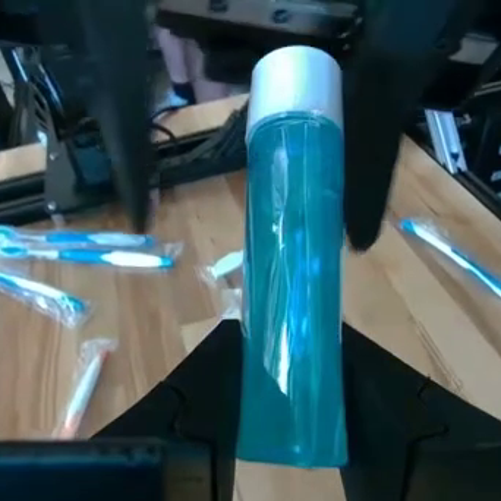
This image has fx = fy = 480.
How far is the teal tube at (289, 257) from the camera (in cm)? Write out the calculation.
Real size ≈ 1.9 cm
Opposite edges: (243, 257), (342, 257)
Size in pixels = 342 - 243 = 99 px
Distance = focal length · real size / size in pixels = 480 · 1.9 / 99 = 9.2 cm
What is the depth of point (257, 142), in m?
0.101
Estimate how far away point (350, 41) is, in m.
0.148
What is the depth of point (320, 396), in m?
0.081
